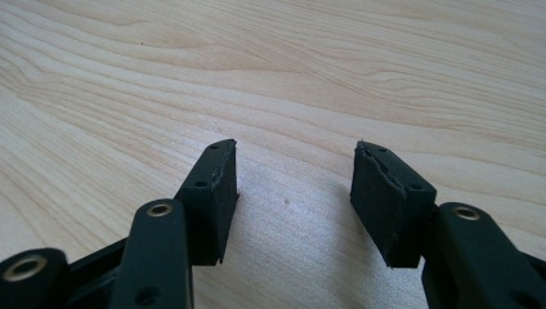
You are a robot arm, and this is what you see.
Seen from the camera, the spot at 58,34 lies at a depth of 16.7 centimeters.
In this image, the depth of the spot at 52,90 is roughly 13.9 centimeters.
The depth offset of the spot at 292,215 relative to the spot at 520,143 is -2.1 centimeters.
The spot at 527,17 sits 18.3 centimeters from the camera.
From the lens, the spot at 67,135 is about 12.3 centimeters away.
